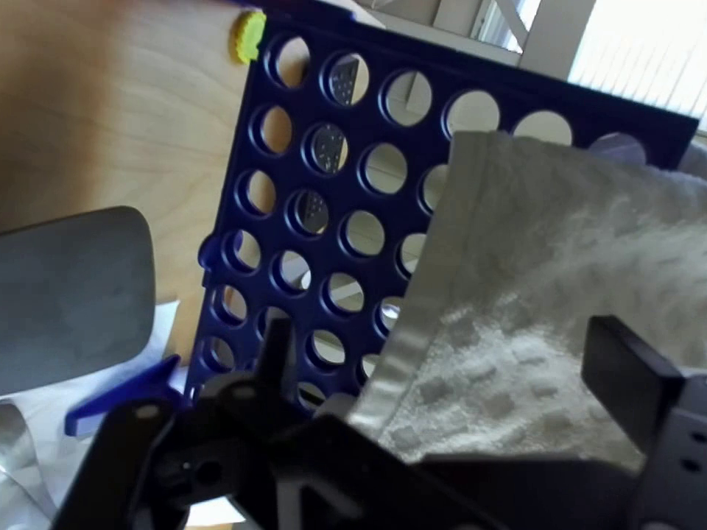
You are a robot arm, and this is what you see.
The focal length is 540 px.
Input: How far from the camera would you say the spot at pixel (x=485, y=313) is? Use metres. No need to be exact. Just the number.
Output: 0.18
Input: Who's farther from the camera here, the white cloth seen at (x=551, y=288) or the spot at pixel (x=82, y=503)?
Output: white cloth seen at (x=551, y=288)
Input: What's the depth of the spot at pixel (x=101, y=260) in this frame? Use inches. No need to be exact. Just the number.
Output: 9
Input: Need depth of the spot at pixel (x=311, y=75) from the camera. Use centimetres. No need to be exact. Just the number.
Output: 26
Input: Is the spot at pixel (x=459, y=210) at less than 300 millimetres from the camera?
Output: Yes.
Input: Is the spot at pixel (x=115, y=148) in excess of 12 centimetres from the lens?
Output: Yes.
